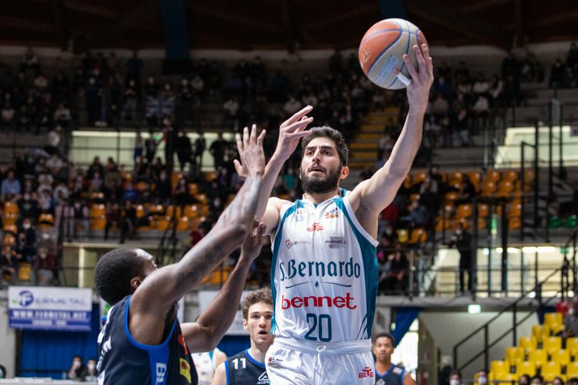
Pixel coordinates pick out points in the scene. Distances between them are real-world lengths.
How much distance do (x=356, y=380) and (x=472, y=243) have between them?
16.6m

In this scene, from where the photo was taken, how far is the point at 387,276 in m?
22.2

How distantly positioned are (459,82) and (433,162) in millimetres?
4114

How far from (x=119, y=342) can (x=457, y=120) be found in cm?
2617

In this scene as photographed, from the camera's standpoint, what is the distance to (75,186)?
27.8 metres

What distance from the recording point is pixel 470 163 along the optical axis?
28909mm

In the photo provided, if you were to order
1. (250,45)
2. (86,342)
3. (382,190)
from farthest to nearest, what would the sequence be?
1. (250,45)
2. (86,342)
3. (382,190)

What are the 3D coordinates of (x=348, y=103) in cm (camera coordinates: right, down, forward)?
(207, -311, 3200)

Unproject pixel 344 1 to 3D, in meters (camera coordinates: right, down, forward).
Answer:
(2.05, -7.07, 34.04)

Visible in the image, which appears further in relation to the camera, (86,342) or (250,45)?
(250,45)

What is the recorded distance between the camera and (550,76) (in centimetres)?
3188

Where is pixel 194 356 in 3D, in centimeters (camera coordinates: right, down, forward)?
(-118, 207, 1158)

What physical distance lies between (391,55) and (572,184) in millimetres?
22767

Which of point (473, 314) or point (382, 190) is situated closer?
point (382, 190)

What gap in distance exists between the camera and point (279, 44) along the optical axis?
35976mm

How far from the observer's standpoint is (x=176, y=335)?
442cm

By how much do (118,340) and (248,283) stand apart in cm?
1893

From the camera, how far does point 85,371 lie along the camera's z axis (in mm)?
21290

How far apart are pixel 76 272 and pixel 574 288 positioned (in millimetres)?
13997

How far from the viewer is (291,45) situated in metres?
35.2

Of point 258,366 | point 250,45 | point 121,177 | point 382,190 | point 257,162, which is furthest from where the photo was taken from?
point 250,45

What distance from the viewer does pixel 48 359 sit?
926 inches

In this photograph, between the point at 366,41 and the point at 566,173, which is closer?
the point at 366,41
